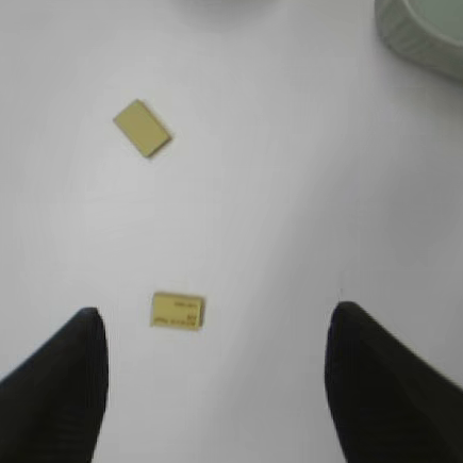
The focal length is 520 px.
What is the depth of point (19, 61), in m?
0.332
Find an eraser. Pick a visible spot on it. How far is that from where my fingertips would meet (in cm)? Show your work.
Where the fingertips would meet: at (218, 344), depth ≈ 12.1 cm
Eraser: at (178, 310), depth ≈ 33.7 cm
Ahead = object depth - fingertip depth = 33.7 - 12.1 = 21.6 cm
Right of the fingertips ≈ -2.8 cm
Down from the fingertips ≈ 2.3 cm
Total distance = √(ahead² + right² + down²) = √(21.6² + (-2.8)² + 2.3²) = 21.9 cm
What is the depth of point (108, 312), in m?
0.351
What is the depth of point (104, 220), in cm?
34.3
